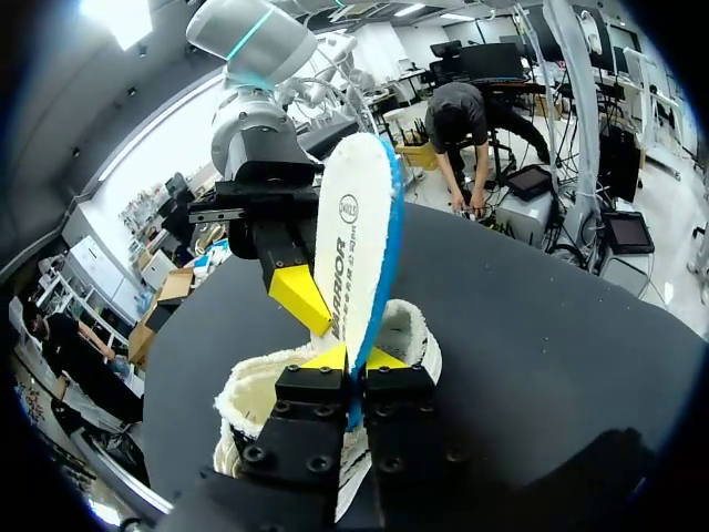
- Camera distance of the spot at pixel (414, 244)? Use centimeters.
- Approx. 28.0 cm.
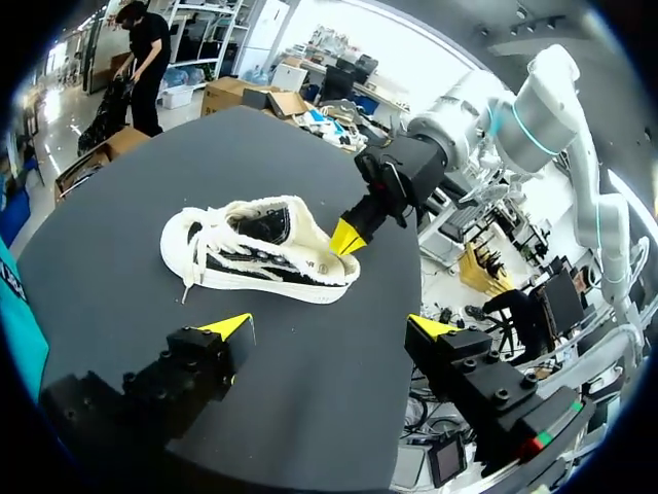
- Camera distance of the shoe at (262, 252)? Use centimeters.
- Approx. 20.1 cm.
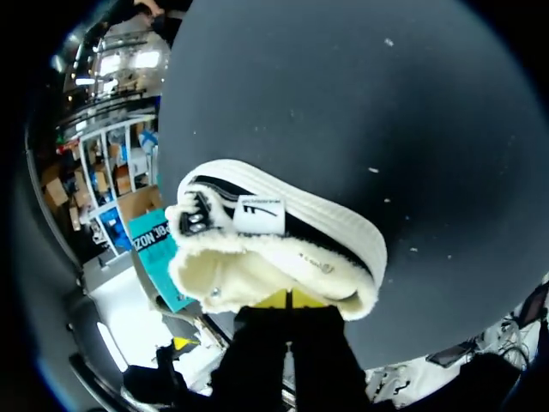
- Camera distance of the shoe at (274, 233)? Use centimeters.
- Approx. 12.2 cm.
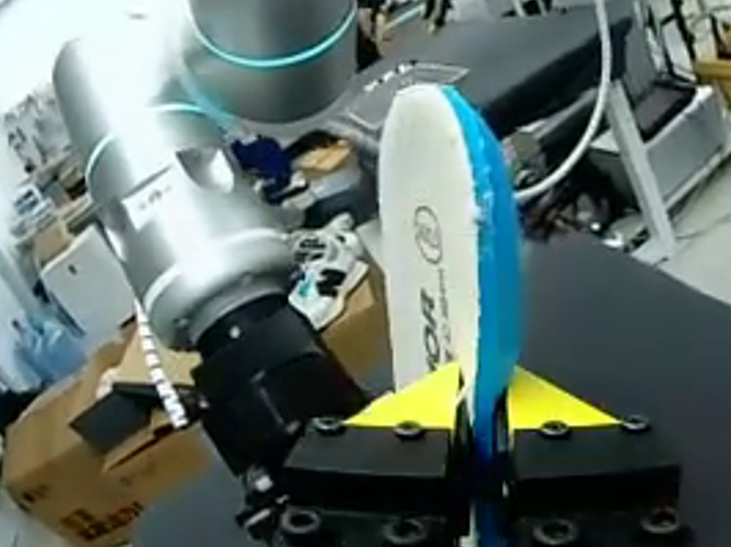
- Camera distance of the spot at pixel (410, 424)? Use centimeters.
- Approx. 9.5 cm.
